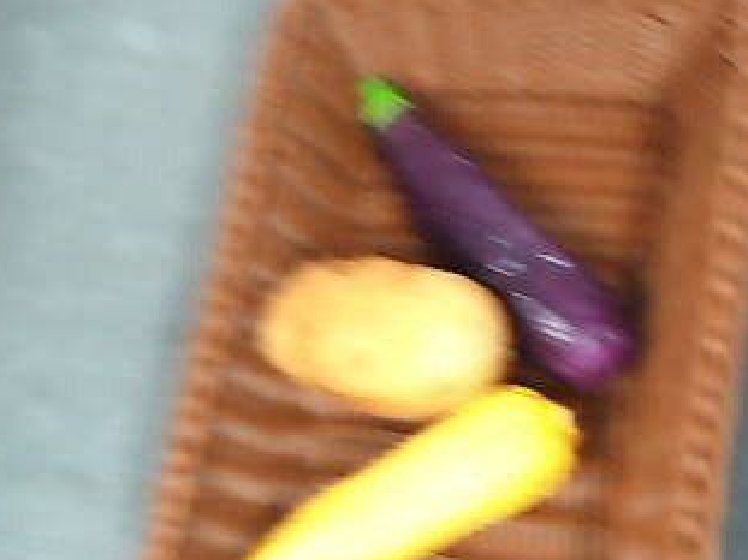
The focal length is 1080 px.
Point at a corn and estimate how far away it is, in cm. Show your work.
Location: (499, 453)
Edge pixels: (383, 458), (429, 550)
Span in the image = √((429 - 383)² + (550 - 458)²) = 103 px
True span ≈ 3.7 cm
Distance = focal length × true span / span in the image = 1080 × 3.7 / 103 = 38.8 cm
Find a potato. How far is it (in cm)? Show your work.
Location: (402, 342)
Edge pixels: (264, 310), (506, 363)
Span in the image = √((506 - 264)² + (363 - 310)²) = 248 px
True span ≈ 9.1 cm
Distance = focal length × true span / span in the image = 1080 × 9.1 / 248 = 39.6 cm
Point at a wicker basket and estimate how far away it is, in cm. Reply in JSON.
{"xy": [607, 80], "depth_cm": 44.1}
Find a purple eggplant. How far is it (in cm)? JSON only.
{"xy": [573, 332], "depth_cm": 38.6}
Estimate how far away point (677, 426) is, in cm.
36.2
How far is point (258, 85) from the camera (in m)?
0.424
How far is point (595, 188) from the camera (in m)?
0.445
